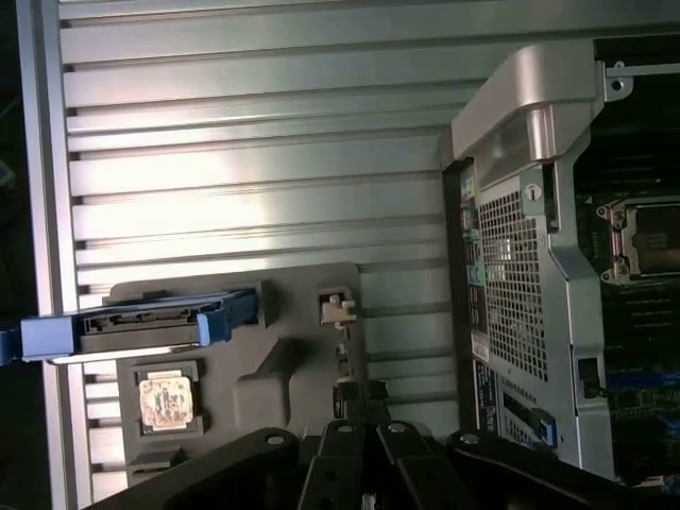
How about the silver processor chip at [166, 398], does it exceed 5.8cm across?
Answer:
No.
